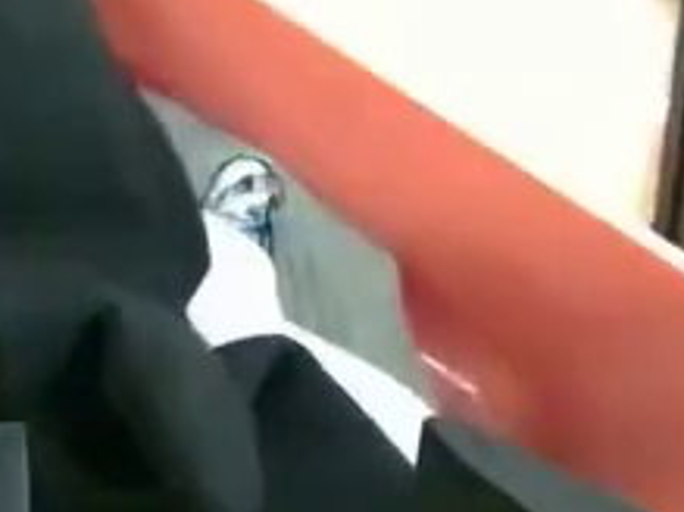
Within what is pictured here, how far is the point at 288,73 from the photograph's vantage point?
189 mm

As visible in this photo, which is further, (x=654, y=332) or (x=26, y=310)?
(x=654, y=332)

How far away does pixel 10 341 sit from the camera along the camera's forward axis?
0.461ft

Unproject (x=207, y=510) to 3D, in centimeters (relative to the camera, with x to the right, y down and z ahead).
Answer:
(-2.1, 3.8, 15.0)

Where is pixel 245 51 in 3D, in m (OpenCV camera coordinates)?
(-0.019, -0.038, 0.189)

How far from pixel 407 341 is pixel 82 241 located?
0.287 feet

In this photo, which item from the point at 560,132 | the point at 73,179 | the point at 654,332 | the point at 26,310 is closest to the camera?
the point at 26,310

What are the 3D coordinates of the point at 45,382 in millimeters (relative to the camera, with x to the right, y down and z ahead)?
(-43, 18, 141)

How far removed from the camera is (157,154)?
178 mm

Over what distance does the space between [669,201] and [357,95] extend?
126mm

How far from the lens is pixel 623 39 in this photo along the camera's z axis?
0.947ft

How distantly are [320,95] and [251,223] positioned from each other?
1.24 inches

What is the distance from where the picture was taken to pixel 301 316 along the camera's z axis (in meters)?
0.214

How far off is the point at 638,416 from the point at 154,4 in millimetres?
123

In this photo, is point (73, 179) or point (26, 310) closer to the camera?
point (26, 310)

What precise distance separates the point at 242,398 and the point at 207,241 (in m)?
0.031

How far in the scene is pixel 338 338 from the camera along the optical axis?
0.217 m

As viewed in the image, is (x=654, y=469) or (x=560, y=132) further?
(x=560, y=132)

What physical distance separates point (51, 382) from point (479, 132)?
8.6cm

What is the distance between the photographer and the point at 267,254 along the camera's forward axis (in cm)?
20.7

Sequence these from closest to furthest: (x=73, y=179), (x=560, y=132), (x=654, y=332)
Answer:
(x=73, y=179) < (x=654, y=332) < (x=560, y=132)

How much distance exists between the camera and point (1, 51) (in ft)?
0.531

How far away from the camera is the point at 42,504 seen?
0.151 m
